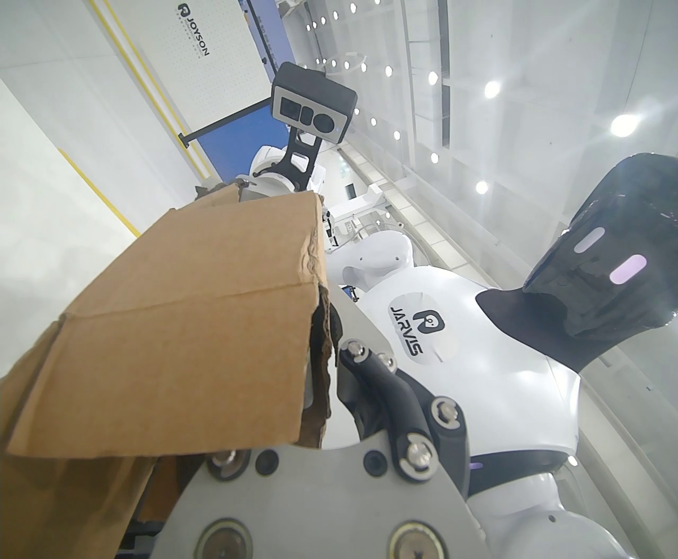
> Which would the camera see as farther away: point x=374, y=196 or point x=560, y=98?
A: point x=560, y=98
B: point x=374, y=196
B
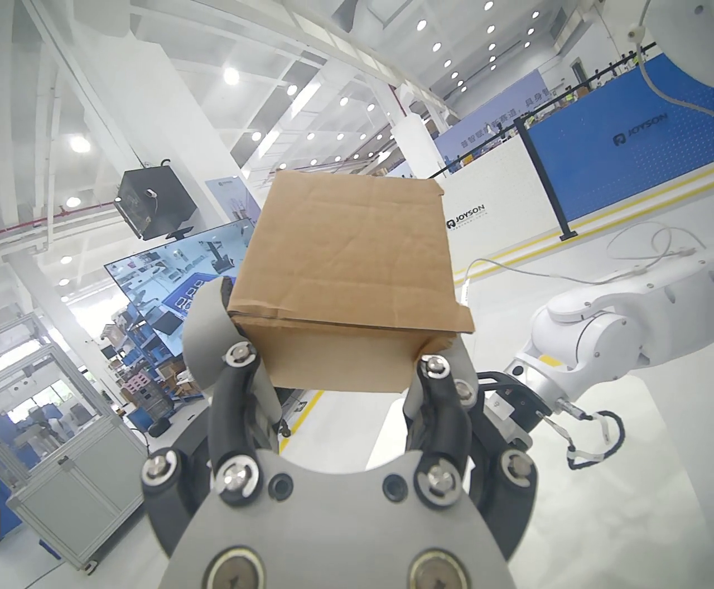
> Which would the camera see as farther away: point x=375, y=233 or point x=615, y=192?
A: point x=615, y=192
B: point x=375, y=233
A
